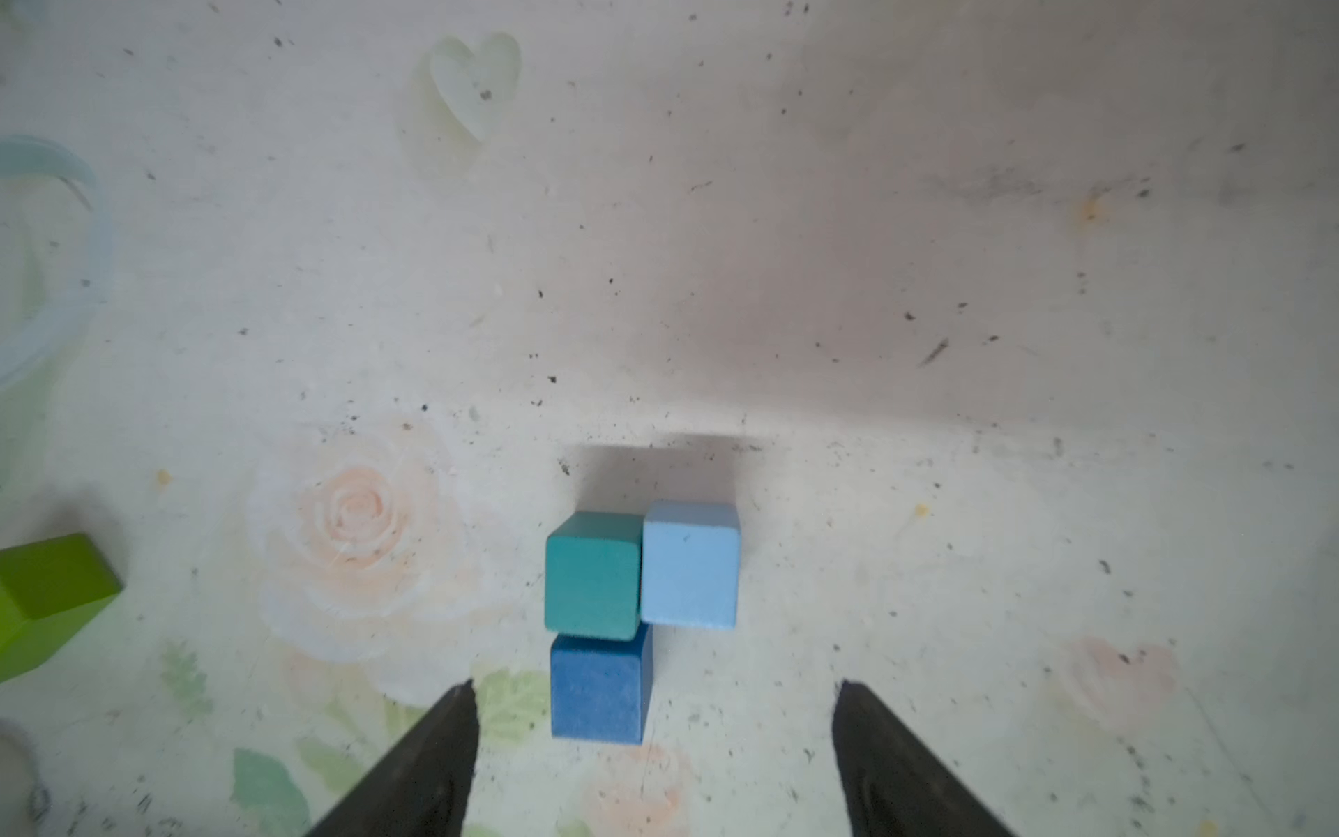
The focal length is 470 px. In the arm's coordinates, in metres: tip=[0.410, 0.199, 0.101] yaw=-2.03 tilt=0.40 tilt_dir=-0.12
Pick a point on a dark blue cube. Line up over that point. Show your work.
Dark blue cube: pixel (597, 669)
Going straight down, the gripper lands at: (675, 600)
Error right in the picture ~ -0.025 m
Error up in the picture ~ -0.021 m
Picture right, in the arm's axes = (cos(yaw), sin(yaw)) = (cos(-2.03), sin(-2.03)) = (-0.443, -0.896)
Picture up, in the arm's axes = (-sin(yaw), cos(yaw)) = (0.896, -0.443)
Move = error right * picture right + error up * picture up = -0.025 * (-0.443, -0.896) + (-0.021) * (0.896, -0.443) = (-0.008, 0.032) m
New position = tip + move = (0.410, 0.199) + (-0.008, 0.032) = (0.402, 0.231) m
Length of the move = sqrt((-0.008)**2 + 0.032**2) = 0.033 m
Lined up before the move (within 0.02 m)? 0.033 >= 0.02, so no
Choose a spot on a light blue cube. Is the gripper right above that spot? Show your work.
Light blue cube: pixel (690, 533)
Going straight down, the gripper lands at: (675, 600)
Error right in the picture ~ 0.005 m
Error up in the picture ~ 0.020 m
Picture right, in the arm's axes = (cos(yaw), sin(yaw)) = (cos(-2.03), sin(-2.03)) = (-0.443, -0.896)
Picture up, in the arm's axes = (-sin(yaw), cos(yaw)) = (0.896, -0.443)
Move = error right * picture right + error up * picture up = 0.005 * (-0.443, -0.896) + 0.020 * (0.896, -0.443) = (0.016, -0.013) m
New position = tip + move = (0.410, 0.199) + (0.016, -0.013) = (0.426, 0.186) m
Length of the move = sqrt(0.016**2 + (-0.013)**2) = 0.021 m
Lined up (within 0.02 m)? 0.021 >= 0.02, so no
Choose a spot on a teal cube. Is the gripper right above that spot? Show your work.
Teal cube: pixel (593, 550)
Going straight down, the gripper lands at: (675, 600)
Error right in the picture ~ -0.025 m
Error up in the picture ~ 0.014 m
Picture right, in the arm's axes = (cos(yaw), sin(yaw)) = (cos(-2.03), sin(-2.03)) = (-0.443, -0.896)
Picture up, in the arm's axes = (-sin(yaw), cos(yaw)) = (0.896, -0.443)
Move = error right * picture right + error up * picture up = -0.025 * (-0.443, -0.896) + 0.014 * (0.896, -0.443) = (0.024, 0.016) m
New position = tip + move = (0.410, 0.199) + (0.024, 0.016) = (0.434, 0.215) m
Length of the move = sqrt(0.024**2 + 0.016**2) = 0.029 m
Lined up (within 0.02 m)? 0.029 >= 0.02, so no
